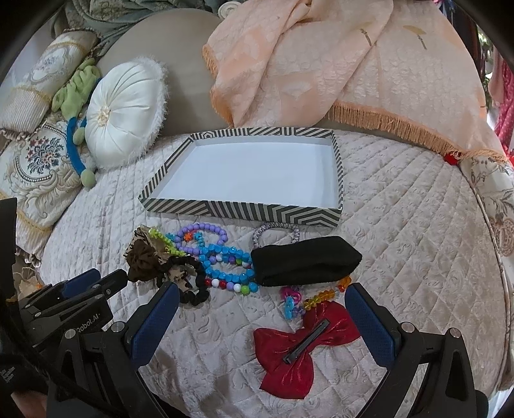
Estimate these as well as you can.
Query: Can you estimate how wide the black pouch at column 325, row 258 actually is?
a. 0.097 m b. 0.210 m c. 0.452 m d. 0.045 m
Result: d. 0.045 m
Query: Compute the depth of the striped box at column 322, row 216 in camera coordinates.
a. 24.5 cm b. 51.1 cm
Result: a. 24.5 cm
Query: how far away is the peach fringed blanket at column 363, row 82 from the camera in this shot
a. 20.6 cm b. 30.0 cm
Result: b. 30.0 cm
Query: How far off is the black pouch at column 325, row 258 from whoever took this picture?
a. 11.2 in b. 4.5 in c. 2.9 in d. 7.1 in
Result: d. 7.1 in
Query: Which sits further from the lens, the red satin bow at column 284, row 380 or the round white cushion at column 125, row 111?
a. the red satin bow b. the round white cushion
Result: b. the round white cushion
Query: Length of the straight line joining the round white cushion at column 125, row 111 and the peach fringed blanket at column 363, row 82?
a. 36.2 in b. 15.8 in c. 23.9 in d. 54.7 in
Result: c. 23.9 in
